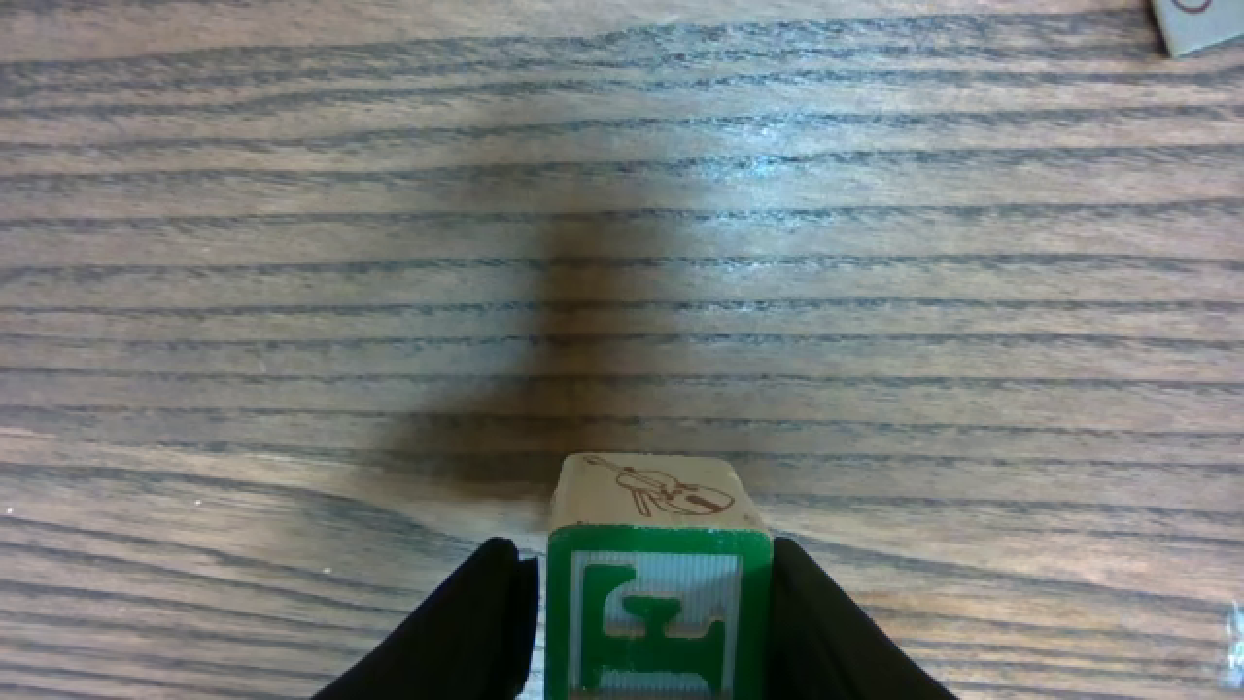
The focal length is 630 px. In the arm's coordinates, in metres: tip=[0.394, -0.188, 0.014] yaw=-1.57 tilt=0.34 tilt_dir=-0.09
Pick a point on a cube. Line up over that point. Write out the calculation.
Cube: at (657, 537)
Spot straight below the gripper: (617, 574)
Gap right in the image ~ 0.004 m
Gap up in the image ~ 0.012 m
Image right, in the arm's axes = (cos(yaw), sin(yaw)) = (cos(-1.57), sin(-1.57)) = (0.001, -1.000)
Image up, in the arm's axes = (-sin(yaw), cos(yaw)) = (1.000, 0.001)
Move = gap right * image right + gap up * image up = 0.004 * (0.001, -1.000) + 0.012 * (1.000, 0.001) = (0.012, -0.004) m
Target = tip + move = (0.394, -0.188) + (0.012, -0.004) = (0.406, -0.192) m
Distance to move = sqrt(0.012**2 + (-0.004)**2) = 0.013 m
Lined up before the move (within 0.02 m)? 0.013 < 0.02, so yes
